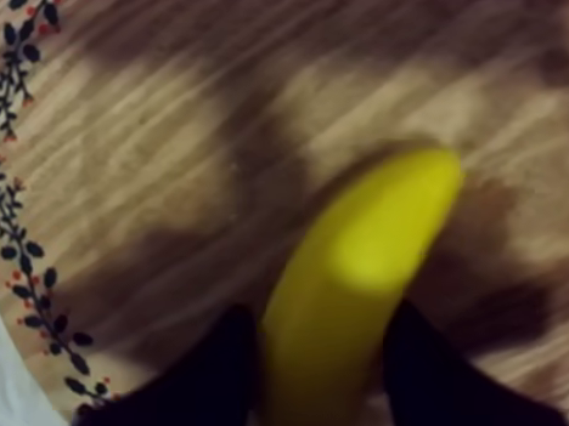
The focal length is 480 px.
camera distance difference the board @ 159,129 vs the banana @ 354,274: 2.2 centimetres.
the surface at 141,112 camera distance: 12.8 centimetres.
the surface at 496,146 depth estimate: 12.1 centimetres.
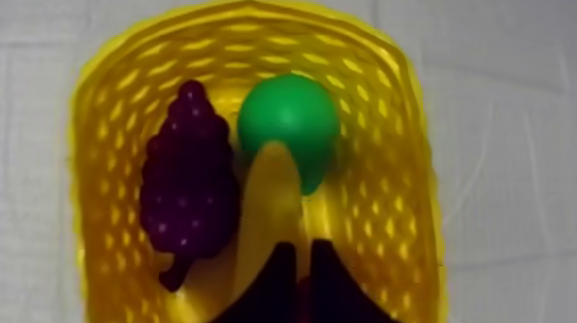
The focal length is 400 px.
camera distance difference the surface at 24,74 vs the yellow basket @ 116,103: 6.7 centimetres.
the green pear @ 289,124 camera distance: 23.7 centimetres.
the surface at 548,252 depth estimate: 31.3 centimetres.
